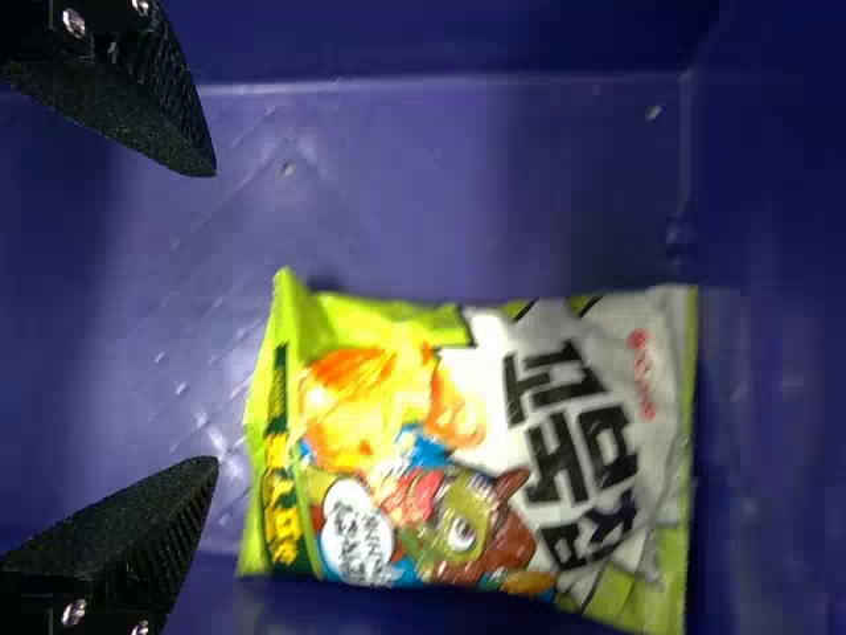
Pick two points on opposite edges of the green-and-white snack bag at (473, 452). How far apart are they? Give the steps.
Physical span ≈ 23.0 cm
Edge pixels: (246, 443), (691, 461)
Span in the image = √((691 - 246)² + (461 - 443)²) = 445 px
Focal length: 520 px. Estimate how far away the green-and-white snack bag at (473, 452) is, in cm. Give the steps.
Distance from the camera = focal length · physical span / span in the image = 520 · 23.0 / 445 = 26.9 cm
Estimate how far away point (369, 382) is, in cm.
26.5
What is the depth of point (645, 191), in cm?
30.0
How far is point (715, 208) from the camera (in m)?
0.259
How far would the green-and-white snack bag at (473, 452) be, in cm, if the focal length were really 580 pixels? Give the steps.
Distance from the camera = focal length · physical span / span in the image = 580 · 23.0 / 445 = 30.0 cm
